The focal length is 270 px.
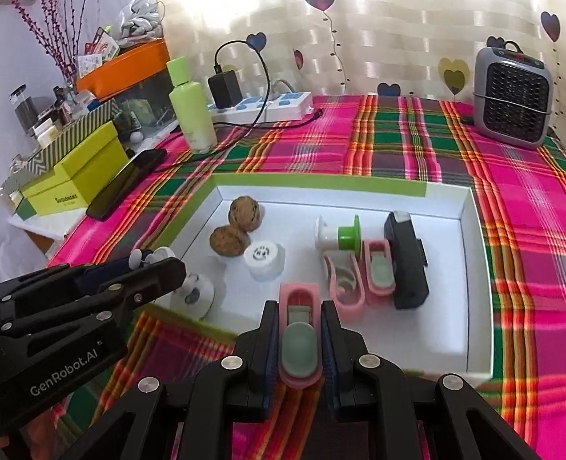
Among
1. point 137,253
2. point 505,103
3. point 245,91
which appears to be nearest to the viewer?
point 137,253

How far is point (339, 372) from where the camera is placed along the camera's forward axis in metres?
0.068

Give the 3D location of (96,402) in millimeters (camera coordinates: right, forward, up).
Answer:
(-152, 147, -134)

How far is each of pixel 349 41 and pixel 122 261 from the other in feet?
1.622

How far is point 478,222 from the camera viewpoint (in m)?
0.151

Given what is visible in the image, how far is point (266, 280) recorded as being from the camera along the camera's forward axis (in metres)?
0.198

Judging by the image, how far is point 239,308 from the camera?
188 millimetres

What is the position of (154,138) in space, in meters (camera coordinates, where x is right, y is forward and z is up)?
(-0.287, 0.542, 0.205)

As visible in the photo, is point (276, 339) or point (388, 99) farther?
point (388, 99)

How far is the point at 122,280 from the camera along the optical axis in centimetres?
11.7

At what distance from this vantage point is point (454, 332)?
0.137m

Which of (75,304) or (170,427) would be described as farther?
(75,304)

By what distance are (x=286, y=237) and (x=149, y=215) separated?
18.5cm

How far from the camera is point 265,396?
6.7 centimetres

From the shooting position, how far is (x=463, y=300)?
0.149 metres

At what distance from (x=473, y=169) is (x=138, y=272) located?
0.318 metres

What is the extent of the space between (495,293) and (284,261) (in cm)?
16.0

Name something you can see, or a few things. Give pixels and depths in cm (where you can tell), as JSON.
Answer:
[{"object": "plaid-cloth desk", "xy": [565, 254]}, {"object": "shallow white tray", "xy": [473, 281], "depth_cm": 14.5}, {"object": "pink clip", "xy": [298, 334], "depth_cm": 10.3}]
